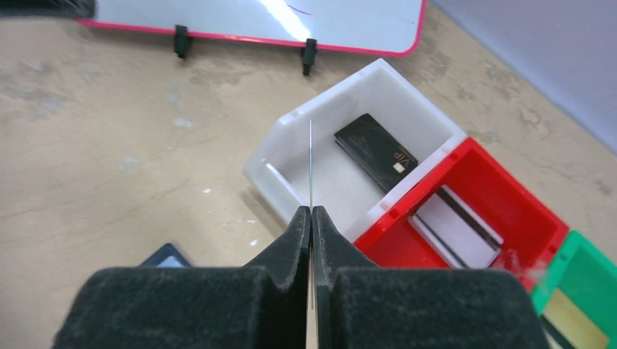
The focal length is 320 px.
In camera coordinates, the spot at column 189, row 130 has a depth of 0.34 meters.
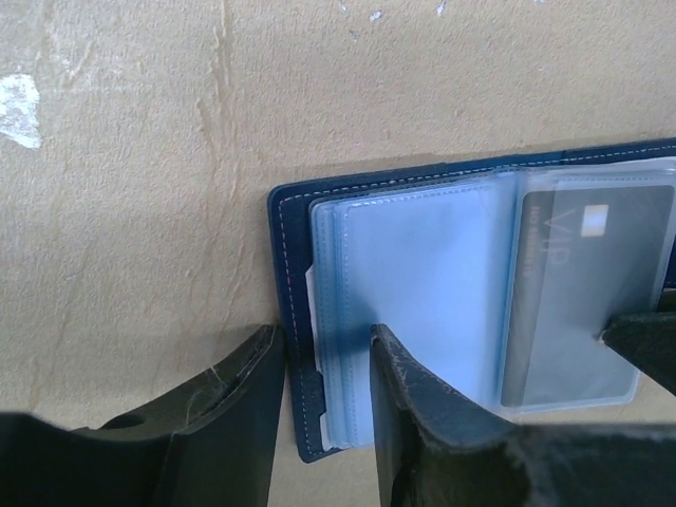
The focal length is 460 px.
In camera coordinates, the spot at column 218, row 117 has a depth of 0.13 meters.
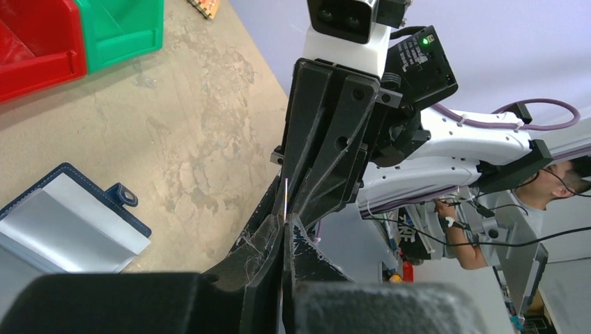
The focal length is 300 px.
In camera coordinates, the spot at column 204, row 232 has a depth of 0.39 meters.
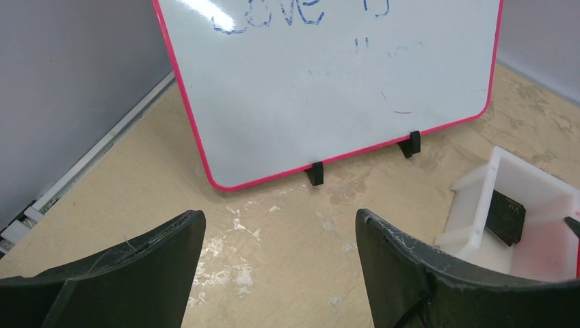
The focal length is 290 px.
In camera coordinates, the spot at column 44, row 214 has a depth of 0.34 meters.
